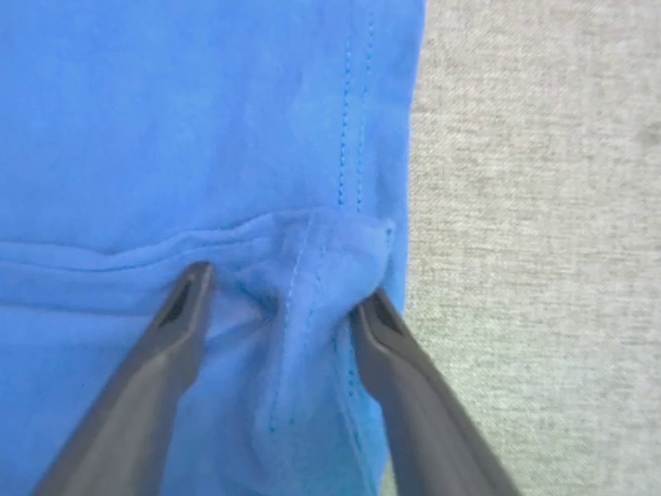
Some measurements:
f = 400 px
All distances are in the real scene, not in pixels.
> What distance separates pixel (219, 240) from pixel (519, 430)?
0.088 meters
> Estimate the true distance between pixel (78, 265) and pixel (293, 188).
0.059 meters
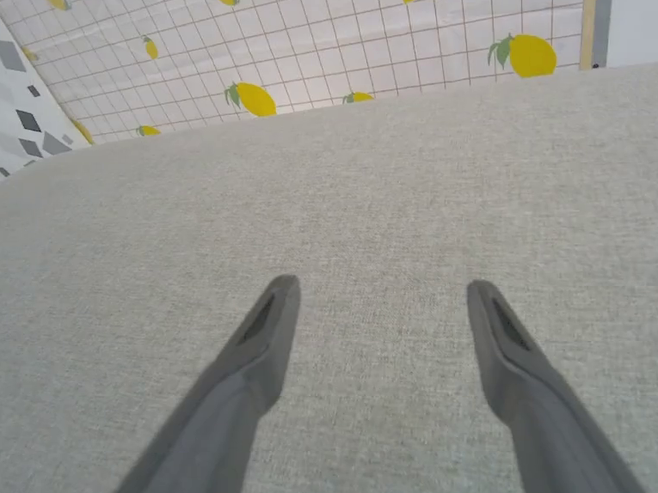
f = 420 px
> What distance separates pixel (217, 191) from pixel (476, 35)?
0.668 meters
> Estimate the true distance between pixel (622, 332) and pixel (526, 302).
0.032 meters
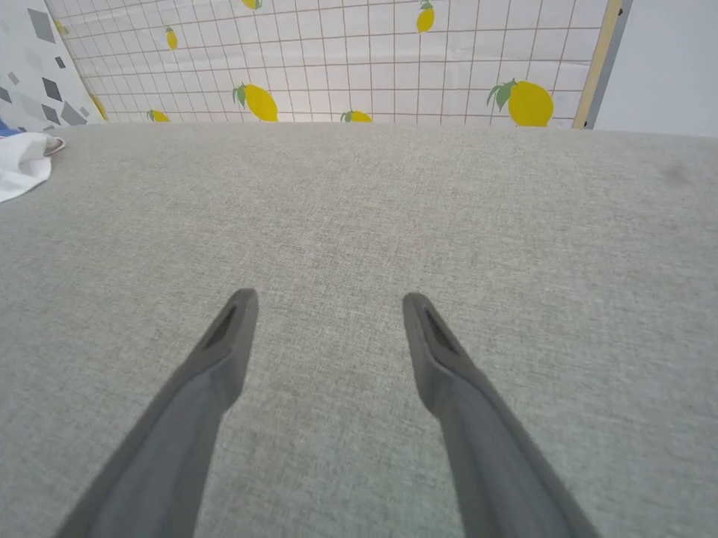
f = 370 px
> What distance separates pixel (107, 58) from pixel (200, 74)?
0.295 meters
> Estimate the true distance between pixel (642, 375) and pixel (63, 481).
0.191 meters
